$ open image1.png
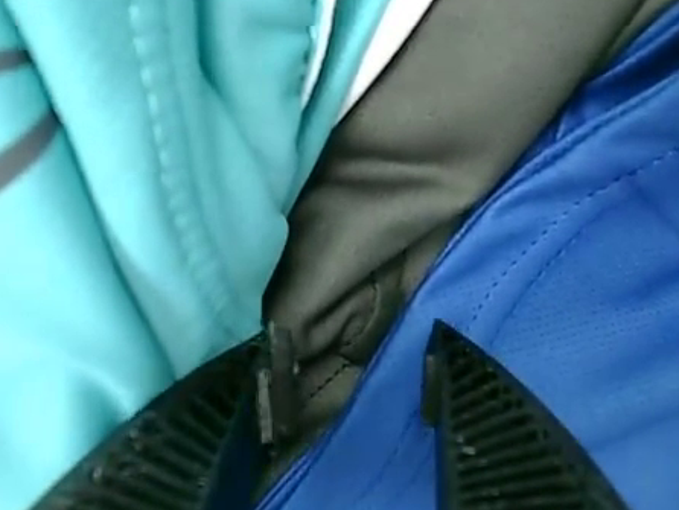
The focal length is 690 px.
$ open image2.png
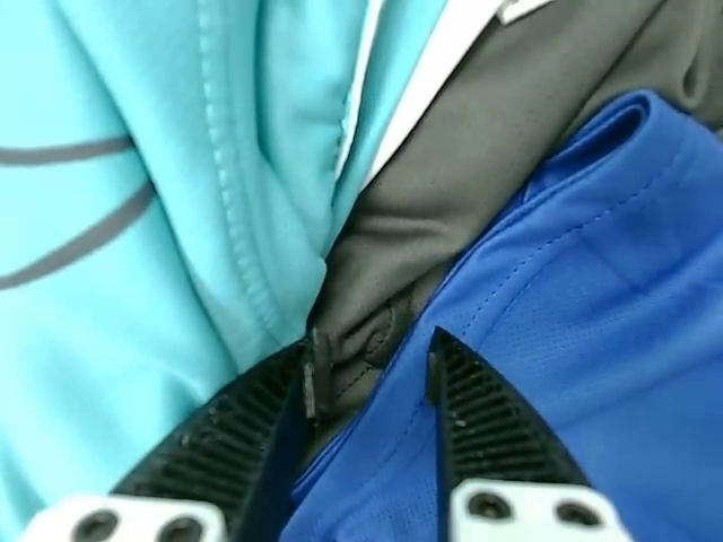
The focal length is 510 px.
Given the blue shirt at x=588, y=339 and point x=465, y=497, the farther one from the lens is the blue shirt at x=588, y=339.
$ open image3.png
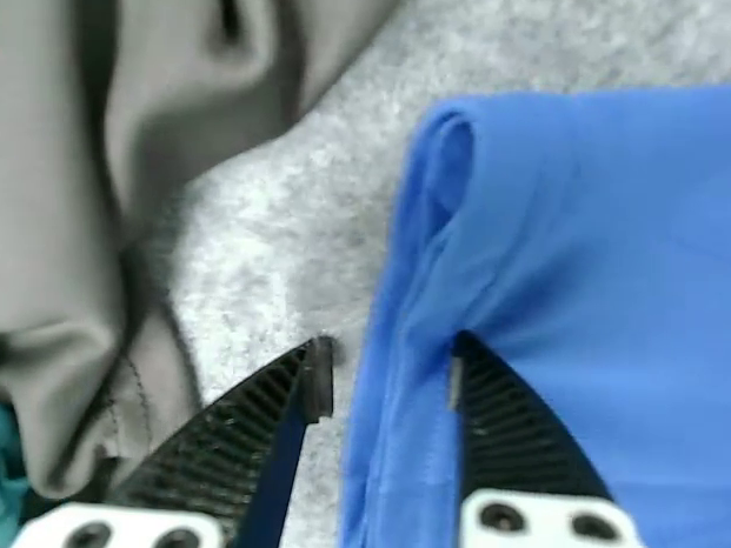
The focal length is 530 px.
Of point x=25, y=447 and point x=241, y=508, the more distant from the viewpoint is point x=25, y=447.
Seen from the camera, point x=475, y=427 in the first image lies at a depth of 100 mm.
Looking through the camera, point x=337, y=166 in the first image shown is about 126 mm away.
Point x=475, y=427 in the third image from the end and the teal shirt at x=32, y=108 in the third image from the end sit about 71 mm from each other.
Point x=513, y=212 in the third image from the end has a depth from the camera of 123 mm.
